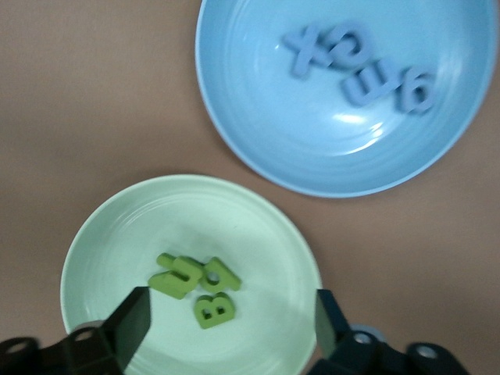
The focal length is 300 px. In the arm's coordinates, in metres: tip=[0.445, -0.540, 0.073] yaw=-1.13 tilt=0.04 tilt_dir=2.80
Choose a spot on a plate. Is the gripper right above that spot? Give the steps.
Plate: pixel (294, 128)
Spot straight below the gripper: (242, 258)
Gap right in the picture: about 0.042 m
Gap up in the picture: about 0.100 m
Picture right, in the arm's axes = (cos(yaw), sin(yaw)) = (cos(-1.13), sin(-1.13)) = (0.427, -0.904)
Picture up, in the arm's axes = (-sin(yaw), cos(yaw)) = (0.904, 0.427)
Move = gap right * picture right + gap up * picture up = 0.042 * (0.427, -0.904) + 0.100 * (0.904, 0.427) = (0.108, 0.005) m
New position = tip + move = (0.445, -0.540) + (0.108, 0.005) = (0.553, -0.535) m
Distance to move = sqrt(0.108^2 + 0.005^2) = 0.108 m
Lined up (within 0.02 m)? 0.108 >= 0.02, so no
